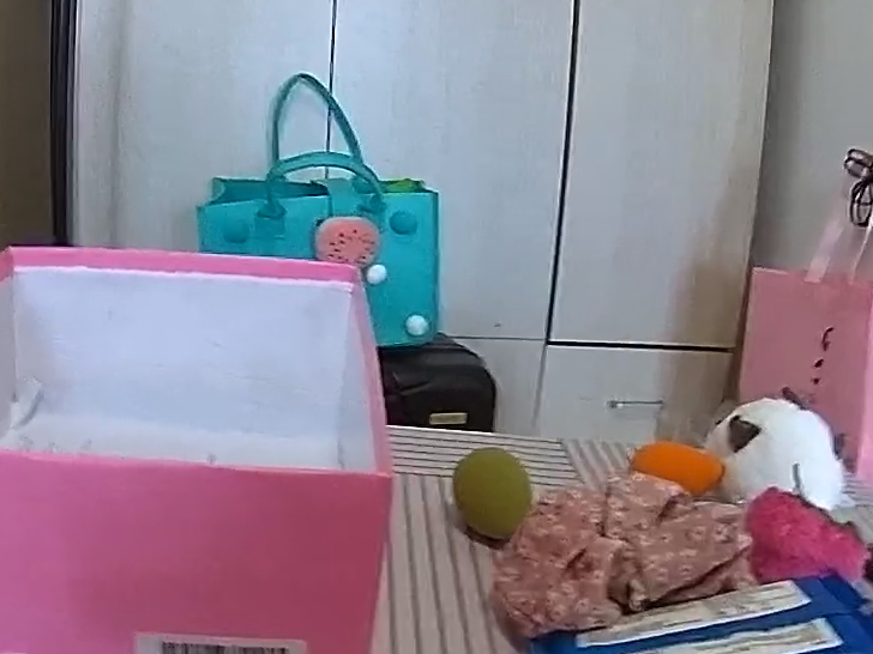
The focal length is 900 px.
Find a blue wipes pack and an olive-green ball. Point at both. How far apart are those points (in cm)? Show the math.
Blue wipes pack: at (715, 647), depth ≈ 27.0 cm
Olive-green ball: at (491, 494), depth ≈ 41.5 cm
Offset in the image plane ≈ 6.7 cm
Depth offset = 41.5 − 27.0 = 14.5 cm
Total distance = √(offset in the image plane² + depth offset²) = √(6.7² + 14.5²) = 16.0 cm
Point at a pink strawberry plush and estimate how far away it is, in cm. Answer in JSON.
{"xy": [802, 532], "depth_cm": 34.0}
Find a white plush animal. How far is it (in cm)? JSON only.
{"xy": [781, 444], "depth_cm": 42.2}
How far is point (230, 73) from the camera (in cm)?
109.3
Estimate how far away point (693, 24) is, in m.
1.118
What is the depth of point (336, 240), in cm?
100.6
